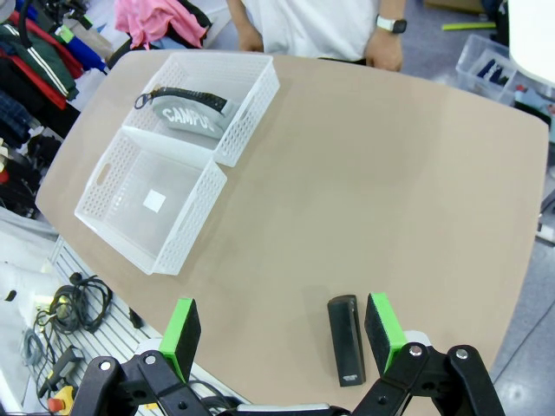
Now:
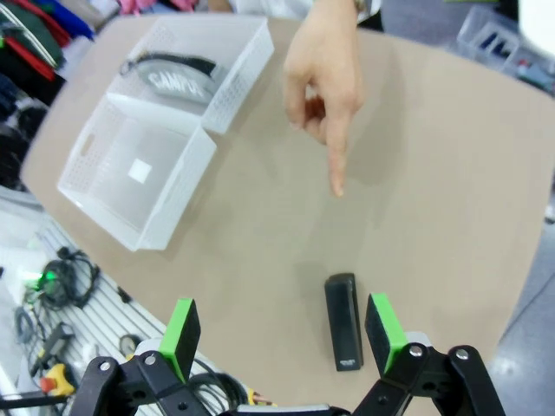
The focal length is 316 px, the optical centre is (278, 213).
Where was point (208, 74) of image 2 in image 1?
[219, 110]
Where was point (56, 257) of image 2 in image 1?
[69, 283]
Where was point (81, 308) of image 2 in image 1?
[92, 333]
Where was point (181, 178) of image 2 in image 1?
[194, 207]
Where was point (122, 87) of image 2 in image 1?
[137, 121]
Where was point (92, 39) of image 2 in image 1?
[104, 71]
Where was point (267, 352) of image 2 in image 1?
[274, 370]
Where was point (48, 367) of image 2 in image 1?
[56, 388]
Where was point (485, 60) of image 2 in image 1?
[483, 88]
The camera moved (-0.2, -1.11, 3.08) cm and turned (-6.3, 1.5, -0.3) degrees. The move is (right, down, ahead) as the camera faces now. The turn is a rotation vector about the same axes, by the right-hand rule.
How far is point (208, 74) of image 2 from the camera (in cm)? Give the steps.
In image 1: (219, 110)
Lens distortion: too large to triangulate
Depth ≈ 45.2 cm
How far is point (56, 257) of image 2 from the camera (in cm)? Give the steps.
In image 1: (69, 283)
Lens distortion: too large to triangulate
Depth ≈ 77.4 cm
